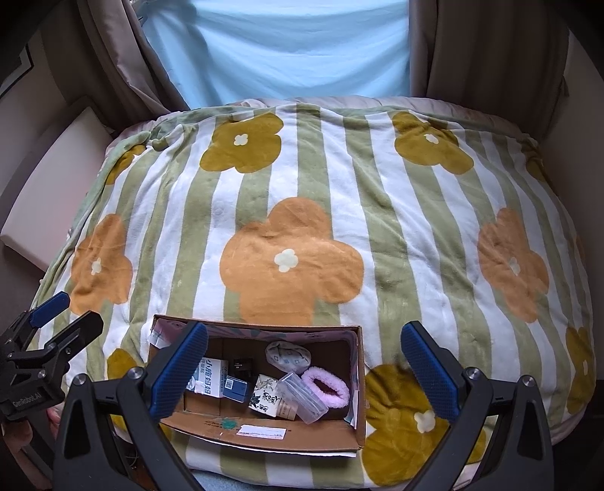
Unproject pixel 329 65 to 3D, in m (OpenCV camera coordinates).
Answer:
(0.117, -0.825, 0.731)

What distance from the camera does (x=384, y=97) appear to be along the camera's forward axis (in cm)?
70.1

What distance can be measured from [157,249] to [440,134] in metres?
0.868

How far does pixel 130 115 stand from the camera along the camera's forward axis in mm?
711

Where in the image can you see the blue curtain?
(283, 49)

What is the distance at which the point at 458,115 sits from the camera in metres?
0.580

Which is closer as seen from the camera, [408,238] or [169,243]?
[408,238]

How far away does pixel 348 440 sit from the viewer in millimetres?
227

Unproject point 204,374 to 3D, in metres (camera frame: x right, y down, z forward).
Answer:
(-0.164, 0.193, 0.326)

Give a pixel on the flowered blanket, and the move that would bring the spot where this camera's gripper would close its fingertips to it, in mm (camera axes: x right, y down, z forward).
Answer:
(340,196), offset (82, -170, 364)

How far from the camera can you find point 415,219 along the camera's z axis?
17.05 inches

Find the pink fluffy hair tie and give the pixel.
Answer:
[327, 387]

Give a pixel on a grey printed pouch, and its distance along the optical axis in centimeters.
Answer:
(289, 357), 31.3 centimeters

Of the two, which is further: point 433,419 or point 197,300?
point 197,300

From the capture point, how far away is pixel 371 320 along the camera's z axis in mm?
356

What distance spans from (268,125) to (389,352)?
2.156ft

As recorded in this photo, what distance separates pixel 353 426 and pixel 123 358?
490 mm

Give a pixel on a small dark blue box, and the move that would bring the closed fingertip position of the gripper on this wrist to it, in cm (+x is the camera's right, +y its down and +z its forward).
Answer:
(238,389), offset (-10.2, 17.1, 18.3)

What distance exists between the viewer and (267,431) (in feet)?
0.848

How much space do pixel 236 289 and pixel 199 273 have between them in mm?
100

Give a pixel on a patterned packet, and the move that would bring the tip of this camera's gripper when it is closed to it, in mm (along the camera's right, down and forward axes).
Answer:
(266,395), offset (-58, 181, 189)

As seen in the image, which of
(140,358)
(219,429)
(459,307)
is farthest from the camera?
(140,358)

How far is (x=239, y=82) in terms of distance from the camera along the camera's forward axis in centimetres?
81.1
